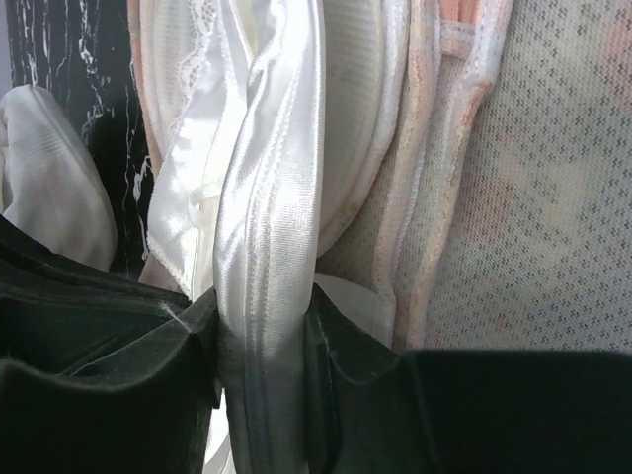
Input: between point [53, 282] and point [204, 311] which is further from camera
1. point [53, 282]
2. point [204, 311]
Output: 1
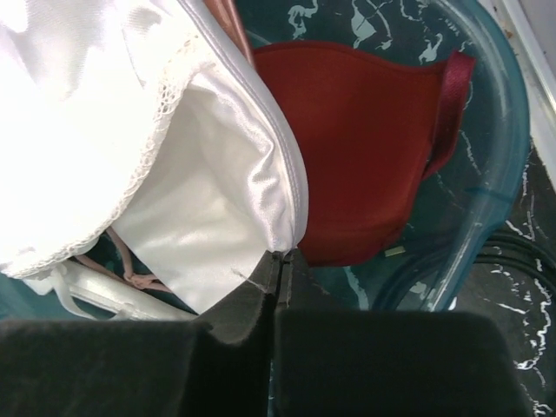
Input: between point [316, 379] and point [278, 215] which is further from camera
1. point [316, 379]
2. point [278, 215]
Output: 2
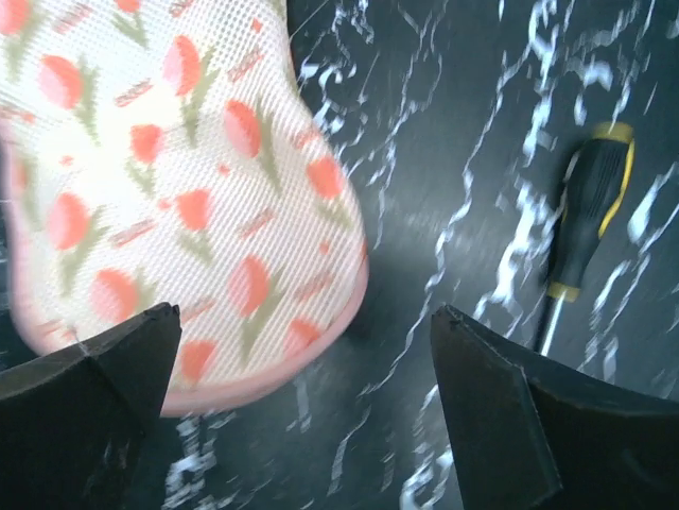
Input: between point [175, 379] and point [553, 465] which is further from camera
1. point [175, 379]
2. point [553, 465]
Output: 1
